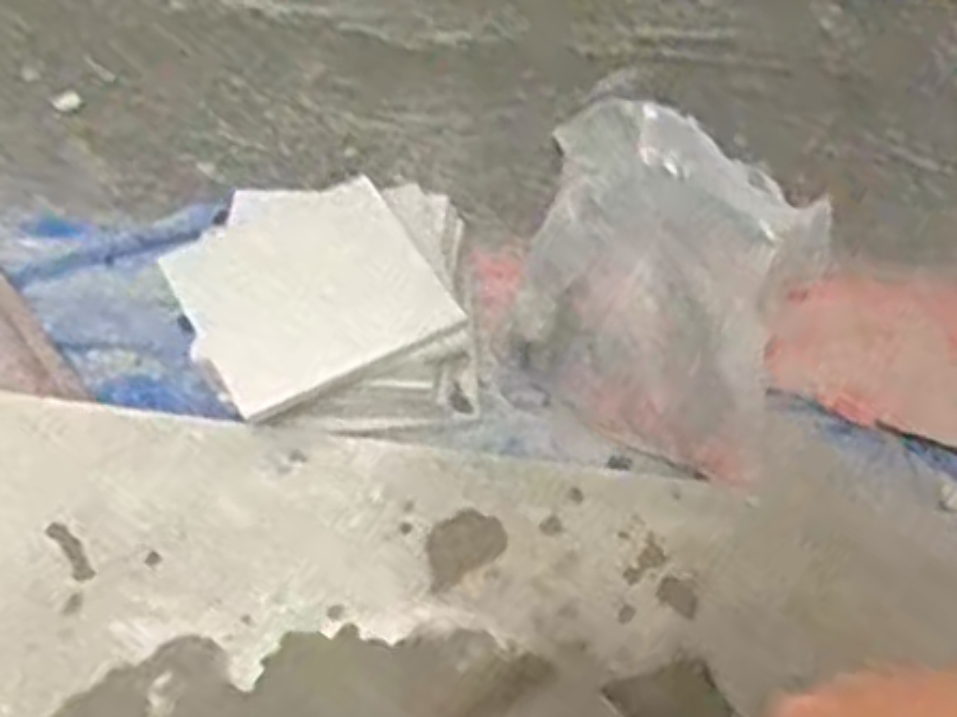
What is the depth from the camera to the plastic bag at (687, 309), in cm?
81.0
